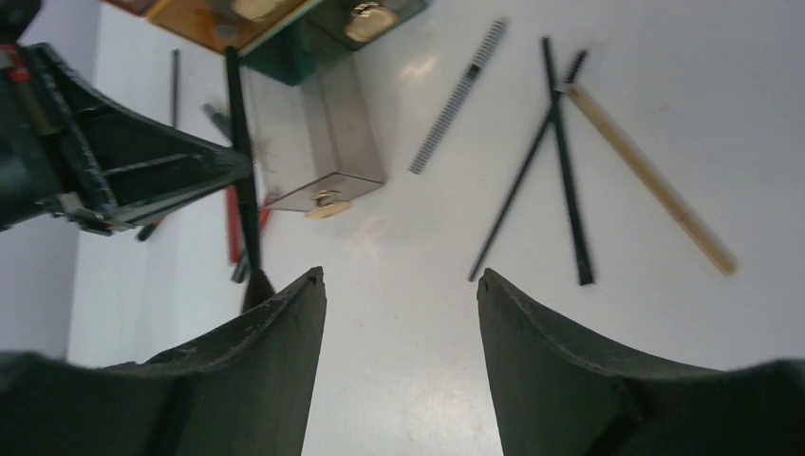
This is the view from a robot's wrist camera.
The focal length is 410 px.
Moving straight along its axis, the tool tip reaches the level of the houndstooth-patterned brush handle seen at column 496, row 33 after 226 mm.
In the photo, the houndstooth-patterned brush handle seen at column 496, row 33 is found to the right of the gripper.
